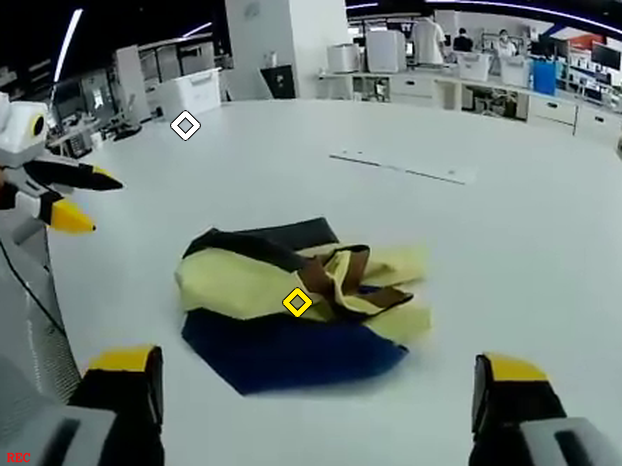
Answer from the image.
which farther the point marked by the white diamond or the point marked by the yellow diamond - The point marked by the white diamond.
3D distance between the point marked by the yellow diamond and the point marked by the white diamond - 122.1 cm.
